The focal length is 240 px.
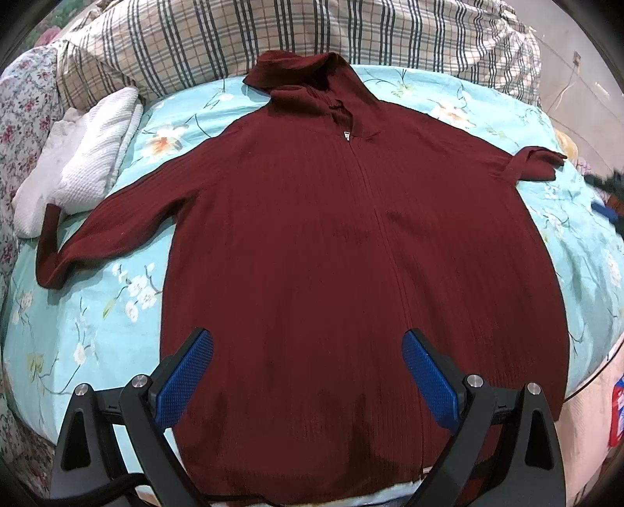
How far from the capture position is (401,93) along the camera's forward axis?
1.271ft

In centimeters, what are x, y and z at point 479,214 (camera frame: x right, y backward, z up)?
(21.6, -24.1, 6.0)

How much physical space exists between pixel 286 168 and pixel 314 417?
0.879 ft

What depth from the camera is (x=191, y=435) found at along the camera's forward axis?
0.137m

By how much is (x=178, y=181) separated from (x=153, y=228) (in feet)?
0.256

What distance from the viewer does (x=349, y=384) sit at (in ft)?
0.539

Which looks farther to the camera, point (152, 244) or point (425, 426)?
point (152, 244)

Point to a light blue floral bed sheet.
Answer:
(97,332)

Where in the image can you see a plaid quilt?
(312, 35)

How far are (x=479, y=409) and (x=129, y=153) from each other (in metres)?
0.560

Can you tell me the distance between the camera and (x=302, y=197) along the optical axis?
0.854 ft

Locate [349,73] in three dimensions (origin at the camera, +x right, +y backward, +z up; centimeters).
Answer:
(8.1, -35.4, 36.2)

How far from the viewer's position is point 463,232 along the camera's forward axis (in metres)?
0.232

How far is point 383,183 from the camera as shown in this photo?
27.3cm

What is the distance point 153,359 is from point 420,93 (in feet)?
2.094

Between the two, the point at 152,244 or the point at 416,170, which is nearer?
the point at 152,244

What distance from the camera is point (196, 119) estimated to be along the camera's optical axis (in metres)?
0.353

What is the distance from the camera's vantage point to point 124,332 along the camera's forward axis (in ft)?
0.618

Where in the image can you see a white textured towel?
[85, 160]

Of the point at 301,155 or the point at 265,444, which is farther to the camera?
the point at 301,155
